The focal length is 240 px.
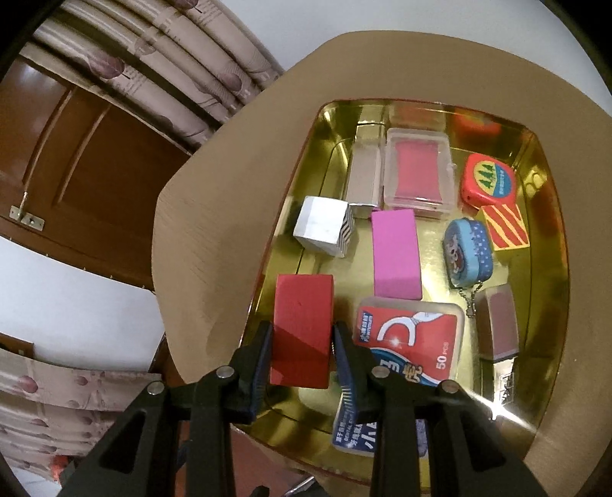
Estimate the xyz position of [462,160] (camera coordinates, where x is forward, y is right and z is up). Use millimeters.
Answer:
(151, 129, 81)

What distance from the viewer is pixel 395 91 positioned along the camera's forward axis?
0.208 metres

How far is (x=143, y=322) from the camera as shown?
0.999 metres

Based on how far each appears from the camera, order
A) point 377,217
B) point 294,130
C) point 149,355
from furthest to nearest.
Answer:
1. point 149,355
2. point 294,130
3. point 377,217

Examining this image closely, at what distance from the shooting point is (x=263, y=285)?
0.141 meters

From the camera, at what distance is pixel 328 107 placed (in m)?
0.162

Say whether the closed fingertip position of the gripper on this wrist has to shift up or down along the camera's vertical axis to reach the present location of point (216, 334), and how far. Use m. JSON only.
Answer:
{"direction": "down", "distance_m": 0.032}

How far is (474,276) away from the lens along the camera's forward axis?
11.2 cm

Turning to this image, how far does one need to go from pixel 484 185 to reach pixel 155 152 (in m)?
0.863

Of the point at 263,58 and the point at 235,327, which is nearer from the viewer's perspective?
the point at 235,327

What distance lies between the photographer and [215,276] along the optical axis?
0.209 metres

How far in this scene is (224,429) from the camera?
0.053 m

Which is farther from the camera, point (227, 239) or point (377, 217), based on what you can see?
point (227, 239)

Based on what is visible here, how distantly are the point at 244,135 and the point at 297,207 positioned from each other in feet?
0.592

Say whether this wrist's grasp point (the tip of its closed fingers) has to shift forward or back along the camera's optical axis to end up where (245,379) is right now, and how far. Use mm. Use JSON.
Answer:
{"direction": "back", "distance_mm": 53}

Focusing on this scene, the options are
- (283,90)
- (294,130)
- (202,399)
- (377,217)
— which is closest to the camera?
(202,399)

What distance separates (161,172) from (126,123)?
23.5 centimetres

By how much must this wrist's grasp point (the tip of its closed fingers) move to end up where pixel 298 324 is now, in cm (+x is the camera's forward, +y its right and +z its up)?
(-1.4, -0.5, 0.3)

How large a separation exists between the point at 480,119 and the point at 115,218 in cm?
96.4

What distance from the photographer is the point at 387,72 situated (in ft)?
0.736

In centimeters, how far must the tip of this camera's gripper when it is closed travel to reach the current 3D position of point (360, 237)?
7.6

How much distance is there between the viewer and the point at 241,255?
7.94 inches

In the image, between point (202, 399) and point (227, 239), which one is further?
point (227, 239)

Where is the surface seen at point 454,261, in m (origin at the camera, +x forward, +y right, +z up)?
(0.127, 0.094, -0.002)

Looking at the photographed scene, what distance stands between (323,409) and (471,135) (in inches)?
9.39

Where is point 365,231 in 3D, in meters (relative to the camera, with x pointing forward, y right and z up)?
(0.168, 0.043, 0.020)

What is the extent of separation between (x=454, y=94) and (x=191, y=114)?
65.2cm
